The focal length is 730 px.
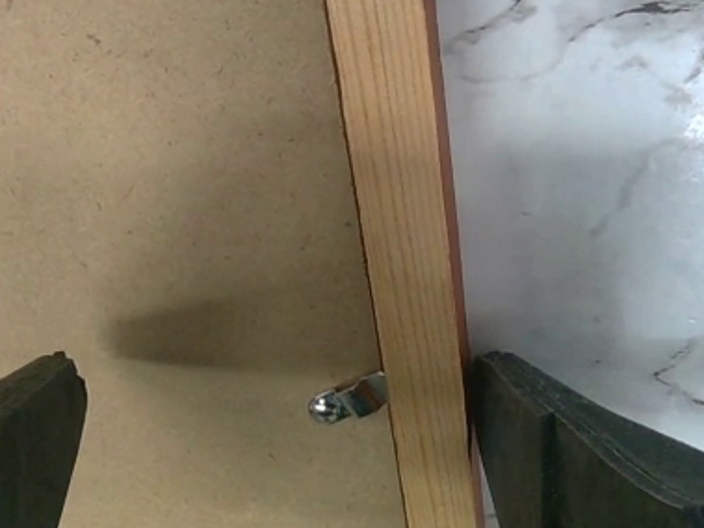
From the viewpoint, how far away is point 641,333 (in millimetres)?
144

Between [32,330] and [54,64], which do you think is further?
[32,330]

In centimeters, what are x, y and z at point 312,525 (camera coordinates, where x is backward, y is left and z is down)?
(-17.6, 1.0, 6.4)

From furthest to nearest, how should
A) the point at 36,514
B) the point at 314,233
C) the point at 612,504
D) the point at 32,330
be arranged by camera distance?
1. the point at 32,330
2. the point at 314,233
3. the point at 36,514
4. the point at 612,504

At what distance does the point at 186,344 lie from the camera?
15.9 cm

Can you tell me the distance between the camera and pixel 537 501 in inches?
4.51

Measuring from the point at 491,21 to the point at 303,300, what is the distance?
6.3cm

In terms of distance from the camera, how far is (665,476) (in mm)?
85

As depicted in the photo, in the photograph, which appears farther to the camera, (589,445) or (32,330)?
(32,330)

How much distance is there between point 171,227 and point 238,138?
0.025 m

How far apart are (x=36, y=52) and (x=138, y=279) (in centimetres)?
4.9

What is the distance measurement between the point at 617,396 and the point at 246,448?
0.271 feet

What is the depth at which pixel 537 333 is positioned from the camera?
14.8 centimetres

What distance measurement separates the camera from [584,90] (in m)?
0.126

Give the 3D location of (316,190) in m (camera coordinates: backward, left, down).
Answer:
(-0.138, 0.007, -0.014)

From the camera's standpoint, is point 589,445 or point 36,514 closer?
point 589,445

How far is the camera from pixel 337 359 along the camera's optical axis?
15.4cm

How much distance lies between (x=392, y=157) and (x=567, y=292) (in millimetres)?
47

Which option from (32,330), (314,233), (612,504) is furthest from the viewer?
(32,330)

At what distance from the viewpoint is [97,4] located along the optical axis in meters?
0.130

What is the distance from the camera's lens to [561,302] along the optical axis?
5.68 inches

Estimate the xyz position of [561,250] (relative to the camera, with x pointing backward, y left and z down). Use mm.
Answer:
(-139, -39, -3)

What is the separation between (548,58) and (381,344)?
0.058 m
